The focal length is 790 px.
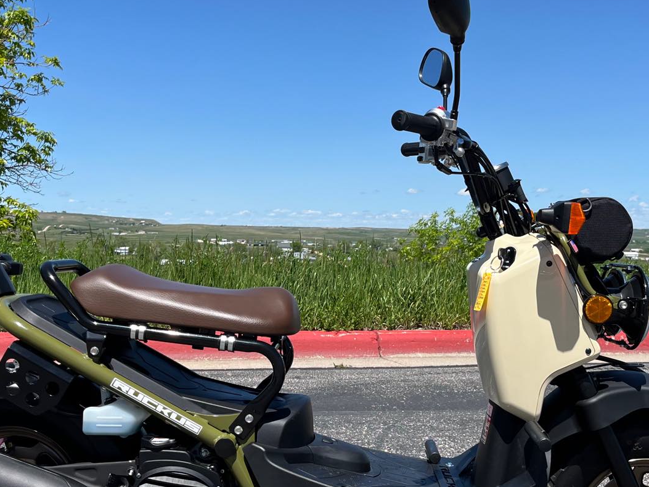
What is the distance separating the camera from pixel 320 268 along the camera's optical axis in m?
8.30

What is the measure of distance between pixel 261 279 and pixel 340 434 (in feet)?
12.5

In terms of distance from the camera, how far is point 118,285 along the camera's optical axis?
8.10ft

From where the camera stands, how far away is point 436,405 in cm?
527

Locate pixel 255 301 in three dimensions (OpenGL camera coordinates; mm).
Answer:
(-207, -176, -2411)

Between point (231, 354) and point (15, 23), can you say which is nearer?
point (231, 354)

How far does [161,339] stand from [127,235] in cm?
819

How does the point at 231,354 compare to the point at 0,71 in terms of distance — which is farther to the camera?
the point at 0,71

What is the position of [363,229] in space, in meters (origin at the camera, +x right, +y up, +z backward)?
(1.88, 0.67, -37.71)

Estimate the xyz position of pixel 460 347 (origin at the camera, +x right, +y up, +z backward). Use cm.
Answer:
(121, -92, -691)

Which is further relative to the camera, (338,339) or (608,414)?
(338,339)

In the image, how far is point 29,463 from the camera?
2480 millimetres

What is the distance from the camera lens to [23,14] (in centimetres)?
1884

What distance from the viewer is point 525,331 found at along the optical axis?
2398 mm

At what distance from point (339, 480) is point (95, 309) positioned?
92 cm

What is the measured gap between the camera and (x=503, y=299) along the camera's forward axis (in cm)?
241

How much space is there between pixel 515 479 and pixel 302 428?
27.6 inches

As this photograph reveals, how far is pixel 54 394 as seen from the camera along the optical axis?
249 centimetres

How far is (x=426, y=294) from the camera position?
757cm

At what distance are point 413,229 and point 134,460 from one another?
80.2ft

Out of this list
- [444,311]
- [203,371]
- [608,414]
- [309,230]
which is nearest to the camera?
[608,414]

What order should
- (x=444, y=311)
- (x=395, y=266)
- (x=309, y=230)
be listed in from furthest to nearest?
(x=309, y=230) → (x=395, y=266) → (x=444, y=311)

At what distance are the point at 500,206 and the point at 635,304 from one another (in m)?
0.52
